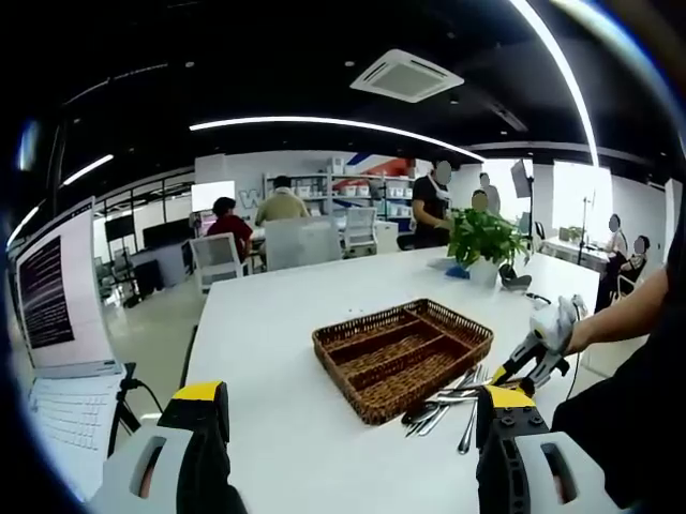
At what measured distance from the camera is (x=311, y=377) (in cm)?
41.6

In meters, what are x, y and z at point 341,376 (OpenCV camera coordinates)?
(-0.025, 0.167, 0.356)

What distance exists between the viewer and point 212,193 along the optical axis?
2.291 m

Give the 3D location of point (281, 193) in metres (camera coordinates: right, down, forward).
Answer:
(-0.742, -0.829, 2.061)

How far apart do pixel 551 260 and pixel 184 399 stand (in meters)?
1.929

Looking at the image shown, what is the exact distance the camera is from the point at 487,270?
0.822 metres

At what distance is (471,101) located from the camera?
213.3cm

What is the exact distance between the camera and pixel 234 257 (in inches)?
67.78

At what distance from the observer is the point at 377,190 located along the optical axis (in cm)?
453.0

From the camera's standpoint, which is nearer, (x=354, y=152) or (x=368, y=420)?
(x=368, y=420)

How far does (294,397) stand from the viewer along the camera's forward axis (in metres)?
0.358

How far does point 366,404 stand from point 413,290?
0.588m

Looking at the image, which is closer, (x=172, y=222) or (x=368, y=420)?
(x=368, y=420)

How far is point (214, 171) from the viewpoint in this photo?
330.9 cm

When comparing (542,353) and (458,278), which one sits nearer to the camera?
(542,353)

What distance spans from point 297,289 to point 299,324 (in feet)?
0.914

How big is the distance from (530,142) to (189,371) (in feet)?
18.009
